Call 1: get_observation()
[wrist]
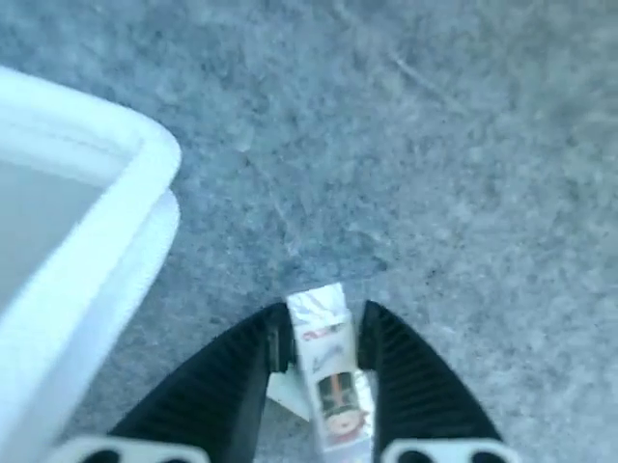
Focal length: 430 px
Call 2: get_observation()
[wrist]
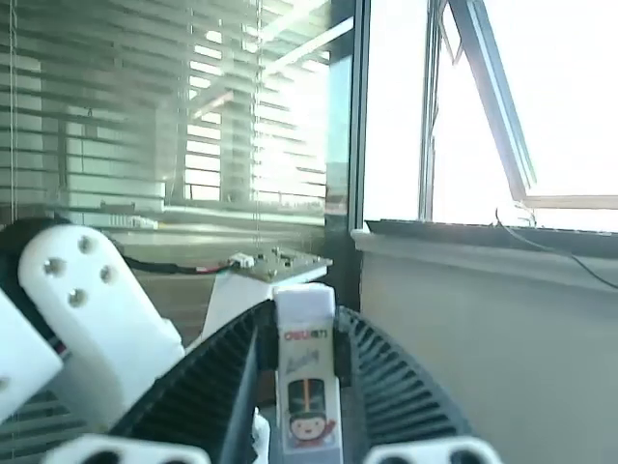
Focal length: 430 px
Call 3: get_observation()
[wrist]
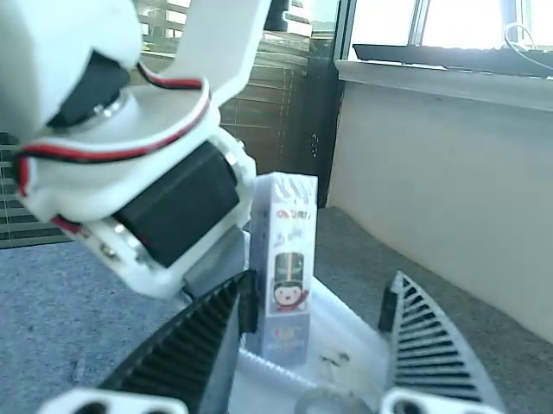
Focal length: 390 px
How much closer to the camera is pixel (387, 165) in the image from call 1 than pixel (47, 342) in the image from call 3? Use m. 0.226 meters.
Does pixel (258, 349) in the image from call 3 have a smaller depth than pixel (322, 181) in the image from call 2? Yes.
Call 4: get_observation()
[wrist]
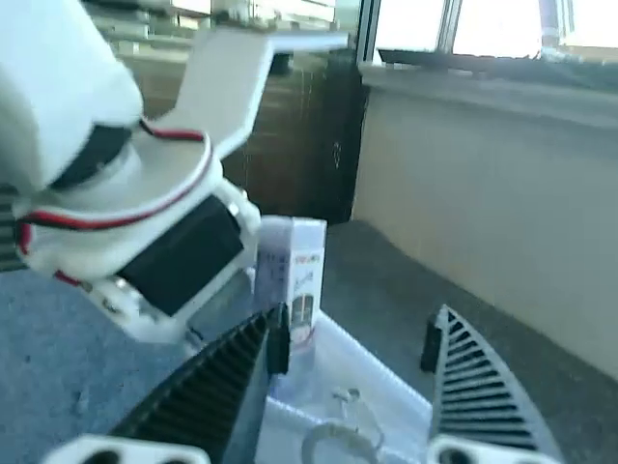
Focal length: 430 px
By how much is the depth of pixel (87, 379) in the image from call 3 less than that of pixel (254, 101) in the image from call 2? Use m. 0.383 meters.
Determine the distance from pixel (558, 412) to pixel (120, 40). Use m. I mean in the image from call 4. 0.619 meters.
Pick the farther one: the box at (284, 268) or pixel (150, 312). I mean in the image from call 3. Pixel (150, 312).
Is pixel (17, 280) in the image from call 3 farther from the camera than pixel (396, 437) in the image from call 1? Yes.
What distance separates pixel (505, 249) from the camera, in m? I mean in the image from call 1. 0.129 meters.
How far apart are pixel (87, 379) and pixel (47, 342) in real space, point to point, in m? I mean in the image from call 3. 0.063 meters.
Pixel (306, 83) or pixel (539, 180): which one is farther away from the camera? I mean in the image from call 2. Pixel (539, 180).
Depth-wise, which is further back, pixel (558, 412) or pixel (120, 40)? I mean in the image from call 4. Pixel (120, 40).
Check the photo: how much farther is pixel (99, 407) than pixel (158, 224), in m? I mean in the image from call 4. 0.228 meters.
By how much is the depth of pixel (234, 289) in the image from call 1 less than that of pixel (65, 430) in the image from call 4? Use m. 0.180 meters.
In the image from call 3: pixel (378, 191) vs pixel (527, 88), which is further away Pixel (378, 191).
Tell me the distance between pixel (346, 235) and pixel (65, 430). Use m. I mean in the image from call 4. 0.445 meters.
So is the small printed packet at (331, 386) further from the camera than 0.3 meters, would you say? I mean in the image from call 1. No.
